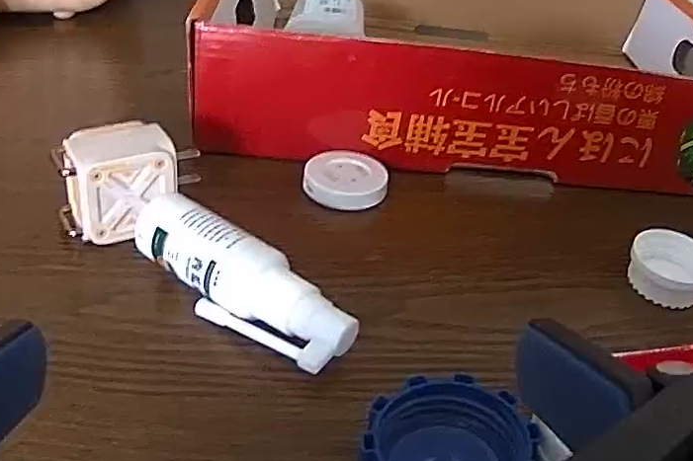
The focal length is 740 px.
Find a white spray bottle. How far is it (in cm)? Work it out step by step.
Pixel: (239, 276)
Edge pixels: (217, 326), (265, 242)
Size in the image = sqrt((265 - 217)^2 + (326 - 242)^2) = 97 px
Actual size: about 3.5 cm
Distance from the camera = focal length * actual size / size in the image = 740 * 3.5 / 97 = 26.7 cm
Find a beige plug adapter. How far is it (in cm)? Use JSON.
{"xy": [114, 183], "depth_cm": 29.5}
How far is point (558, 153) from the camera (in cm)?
36.0
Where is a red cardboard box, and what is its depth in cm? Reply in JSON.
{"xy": [484, 119], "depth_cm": 35.3}
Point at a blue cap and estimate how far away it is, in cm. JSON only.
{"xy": [443, 459], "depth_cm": 20.6}
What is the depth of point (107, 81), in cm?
45.3
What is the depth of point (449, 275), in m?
0.302
